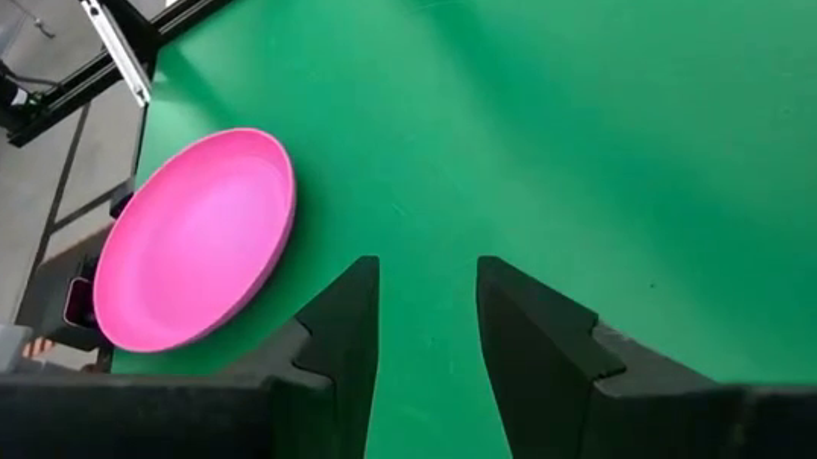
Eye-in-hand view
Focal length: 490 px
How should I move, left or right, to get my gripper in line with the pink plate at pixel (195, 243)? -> Left.
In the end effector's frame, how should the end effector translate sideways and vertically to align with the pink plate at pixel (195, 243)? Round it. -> 17 cm to the left, 13 cm down.
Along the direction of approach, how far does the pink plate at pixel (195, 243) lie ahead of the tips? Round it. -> About 27 cm.
